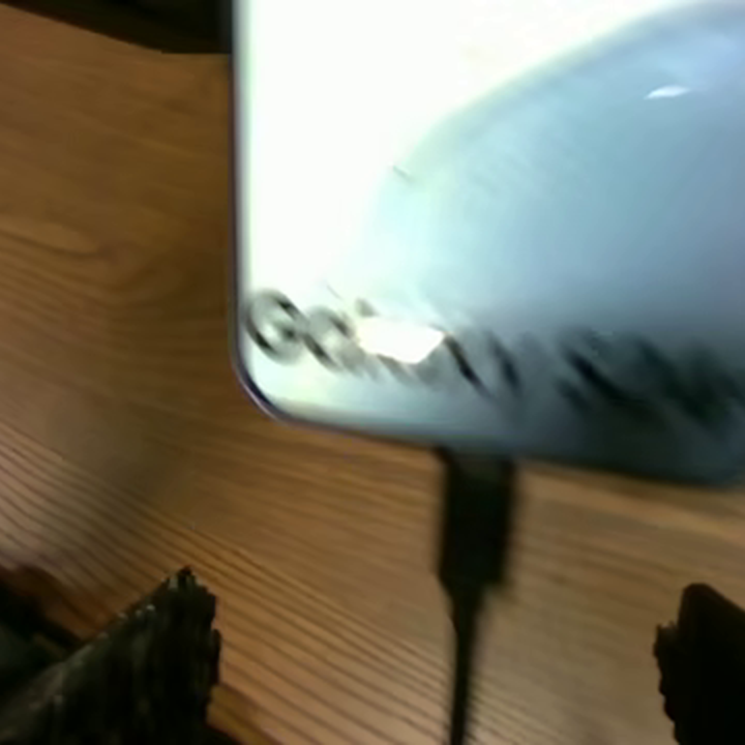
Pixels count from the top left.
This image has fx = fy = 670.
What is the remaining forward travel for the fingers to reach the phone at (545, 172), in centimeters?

1.0

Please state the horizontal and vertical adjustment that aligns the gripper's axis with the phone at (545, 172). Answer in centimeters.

right 1.1; up 5.9

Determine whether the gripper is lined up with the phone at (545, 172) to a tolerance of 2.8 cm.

No.

